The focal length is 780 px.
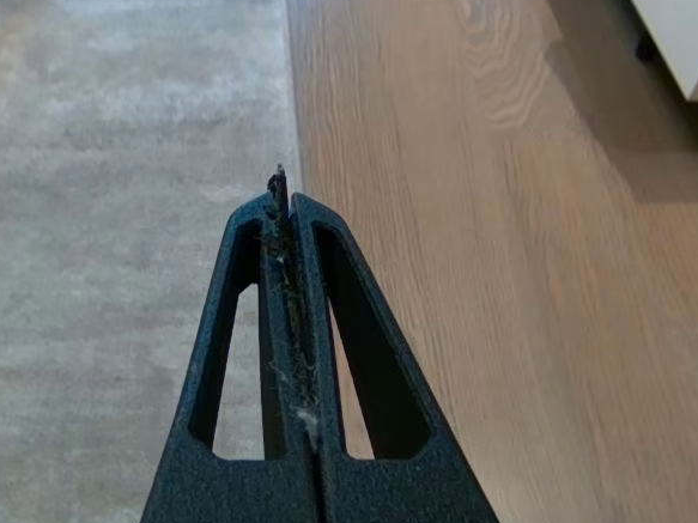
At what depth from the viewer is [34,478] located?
753 millimetres

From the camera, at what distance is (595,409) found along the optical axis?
88.0 centimetres

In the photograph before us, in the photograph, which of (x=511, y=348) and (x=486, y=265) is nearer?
(x=511, y=348)

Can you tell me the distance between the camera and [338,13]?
126.0 centimetres

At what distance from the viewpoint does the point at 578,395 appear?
2.913 feet

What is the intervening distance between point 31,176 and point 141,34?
33.0 centimetres

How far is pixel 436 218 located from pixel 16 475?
0.592 m

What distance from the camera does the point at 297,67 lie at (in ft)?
3.840

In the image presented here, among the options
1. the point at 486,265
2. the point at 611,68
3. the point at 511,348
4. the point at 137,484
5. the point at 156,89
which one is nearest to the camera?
the point at 137,484

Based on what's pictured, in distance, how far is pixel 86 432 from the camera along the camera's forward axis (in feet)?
2.589

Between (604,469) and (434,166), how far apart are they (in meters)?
0.438

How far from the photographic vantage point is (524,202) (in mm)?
1052

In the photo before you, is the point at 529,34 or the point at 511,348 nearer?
the point at 511,348

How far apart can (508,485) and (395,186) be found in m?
0.412

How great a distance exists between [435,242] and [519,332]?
5.97 inches

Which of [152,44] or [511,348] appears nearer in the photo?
[511,348]

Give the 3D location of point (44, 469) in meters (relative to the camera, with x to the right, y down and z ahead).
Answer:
(-0.315, 0.217, 0.759)

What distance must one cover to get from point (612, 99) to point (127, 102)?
0.703m

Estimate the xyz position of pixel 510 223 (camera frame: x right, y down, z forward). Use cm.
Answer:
(19.8, -4.8, 102.6)

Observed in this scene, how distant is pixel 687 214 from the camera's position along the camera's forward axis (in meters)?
1.064

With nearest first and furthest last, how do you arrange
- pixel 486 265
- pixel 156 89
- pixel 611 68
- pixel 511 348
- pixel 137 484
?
pixel 137 484 < pixel 511 348 < pixel 486 265 < pixel 156 89 < pixel 611 68

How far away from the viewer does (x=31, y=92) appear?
3.565ft

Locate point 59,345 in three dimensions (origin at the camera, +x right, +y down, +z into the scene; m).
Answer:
(-0.333, 0.097, 0.847)
